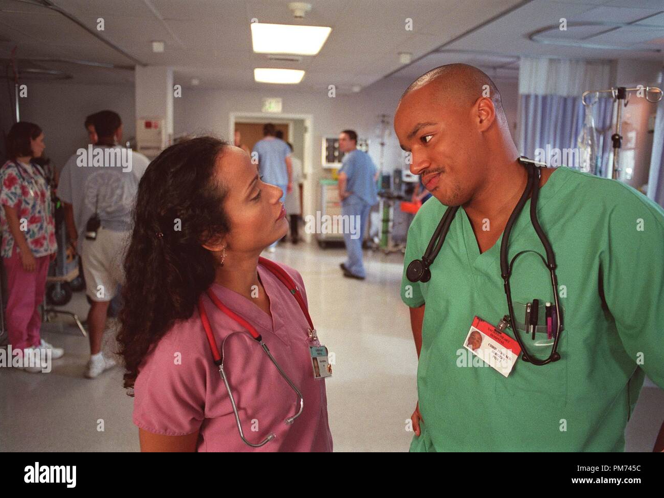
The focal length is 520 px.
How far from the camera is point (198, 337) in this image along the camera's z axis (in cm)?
101

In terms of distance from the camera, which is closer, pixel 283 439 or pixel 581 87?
pixel 283 439

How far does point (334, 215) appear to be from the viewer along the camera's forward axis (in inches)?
333

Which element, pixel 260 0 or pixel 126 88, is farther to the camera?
pixel 126 88

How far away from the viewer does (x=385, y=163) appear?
29.0 feet

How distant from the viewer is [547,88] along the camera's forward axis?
6.02 m

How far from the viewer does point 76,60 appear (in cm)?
607

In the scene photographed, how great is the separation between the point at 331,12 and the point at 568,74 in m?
3.48

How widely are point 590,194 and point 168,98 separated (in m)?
6.32

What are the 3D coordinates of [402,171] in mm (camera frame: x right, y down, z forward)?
(1164, -1279, 8593)

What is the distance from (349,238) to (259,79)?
309cm

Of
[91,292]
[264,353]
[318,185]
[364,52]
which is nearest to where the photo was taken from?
[264,353]

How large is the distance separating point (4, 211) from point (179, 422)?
2908 millimetres

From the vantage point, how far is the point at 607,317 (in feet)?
3.38

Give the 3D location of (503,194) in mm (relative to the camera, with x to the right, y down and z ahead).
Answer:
(372, -119, 1130)

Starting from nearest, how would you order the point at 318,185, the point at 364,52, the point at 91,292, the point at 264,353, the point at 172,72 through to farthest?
the point at 264,353 → the point at 91,292 → the point at 364,52 → the point at 172,72 → the point at 318,185

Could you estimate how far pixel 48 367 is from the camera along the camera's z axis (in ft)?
11.3

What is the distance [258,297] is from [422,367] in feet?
1.39

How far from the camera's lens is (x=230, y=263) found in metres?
1.18

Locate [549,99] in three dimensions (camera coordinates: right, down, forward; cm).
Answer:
(251, -172, 602)

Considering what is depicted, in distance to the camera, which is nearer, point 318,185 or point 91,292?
point 91,292

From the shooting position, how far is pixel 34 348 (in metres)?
3.54

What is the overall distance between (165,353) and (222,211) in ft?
1.00
